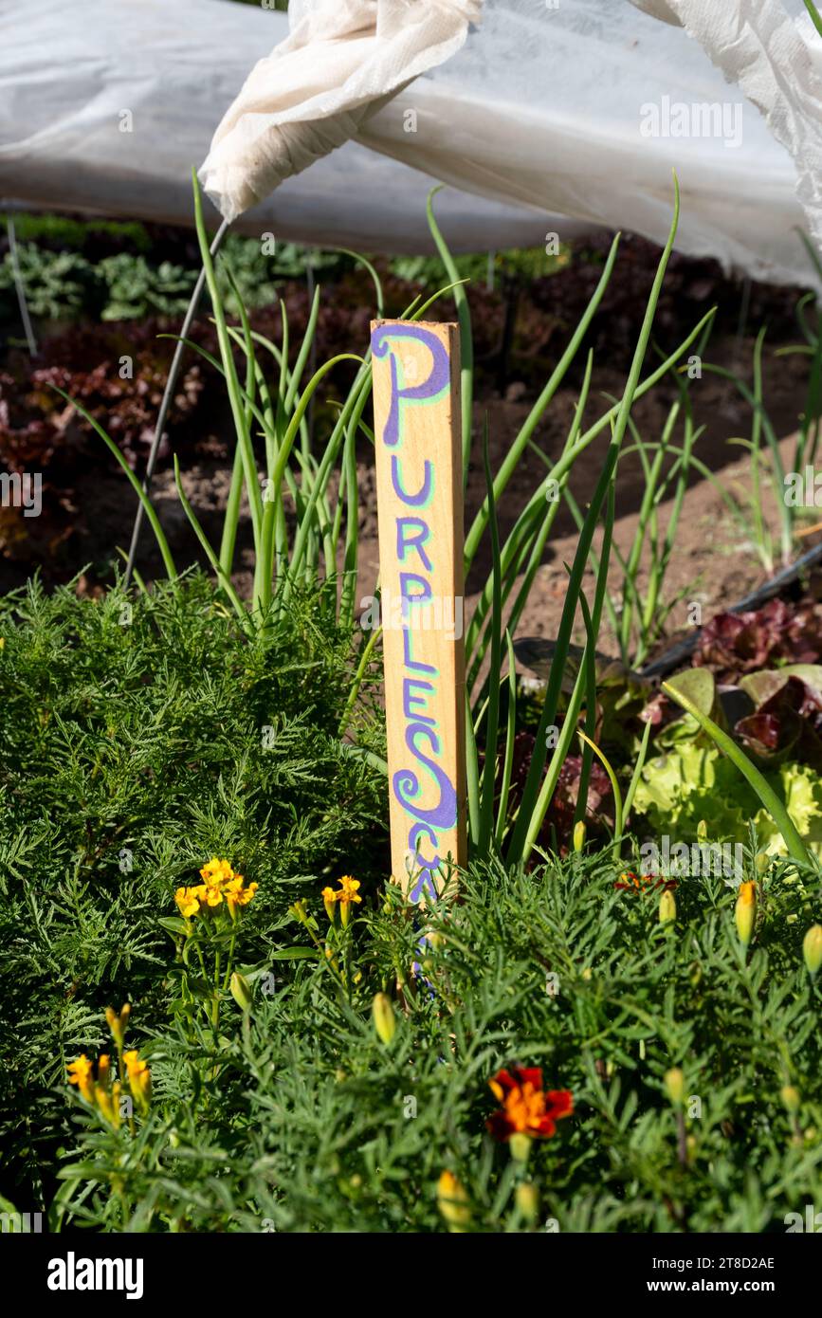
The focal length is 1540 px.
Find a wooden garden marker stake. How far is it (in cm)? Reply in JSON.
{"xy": [423, 594], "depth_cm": 98.4}
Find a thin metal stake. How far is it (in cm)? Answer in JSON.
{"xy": [169, 399], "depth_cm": 138.1}
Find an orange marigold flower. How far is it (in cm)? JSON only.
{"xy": [526, 1105], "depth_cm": 78.1}
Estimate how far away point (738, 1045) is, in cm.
84.9
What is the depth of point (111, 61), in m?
1.809
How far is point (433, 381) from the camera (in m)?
0.937
